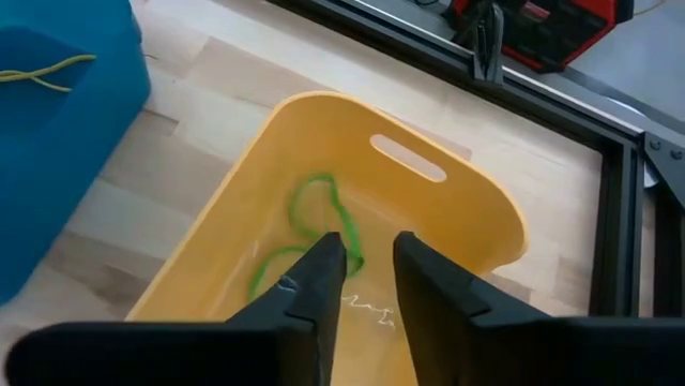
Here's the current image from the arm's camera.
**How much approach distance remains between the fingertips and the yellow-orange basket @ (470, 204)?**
7.9 cm ahead.

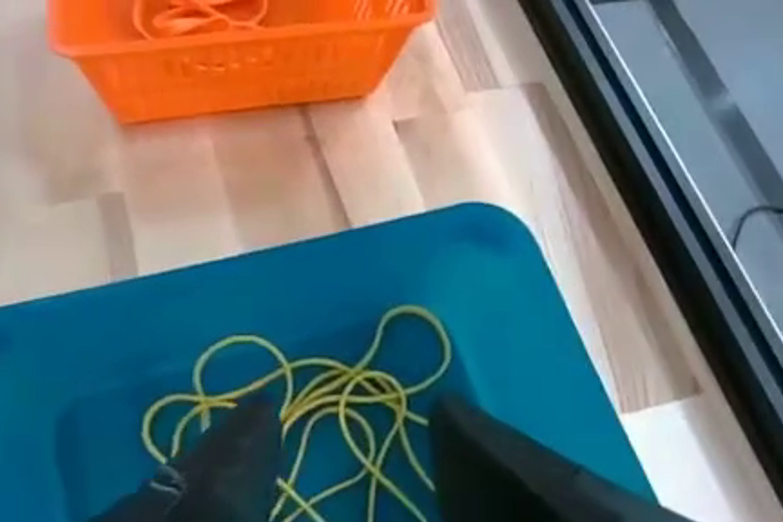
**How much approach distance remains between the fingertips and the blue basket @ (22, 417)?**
7.8 cm ahead.

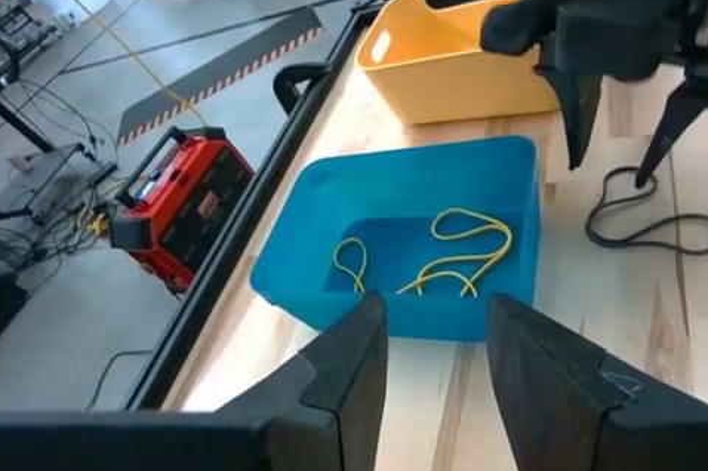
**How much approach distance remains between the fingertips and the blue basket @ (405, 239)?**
26.2 cm ahead.

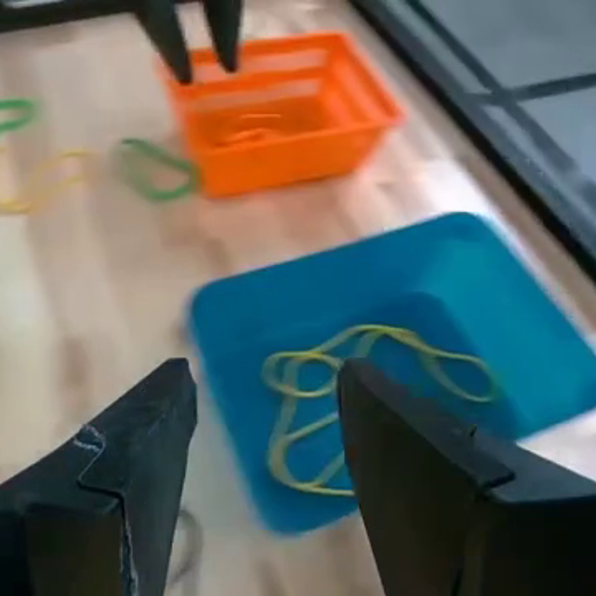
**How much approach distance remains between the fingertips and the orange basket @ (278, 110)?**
37.8 cm ahead.

